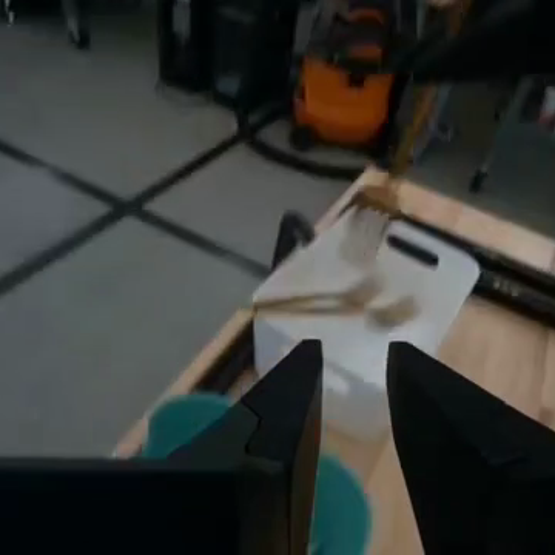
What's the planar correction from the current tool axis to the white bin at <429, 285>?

Aligning the claw with the white bin at <429, 285> in gripper coordinates takes 9.3 centimetres right and 10.8 centimetres down.

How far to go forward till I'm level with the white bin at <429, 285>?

Something like 34.5 centimetres.

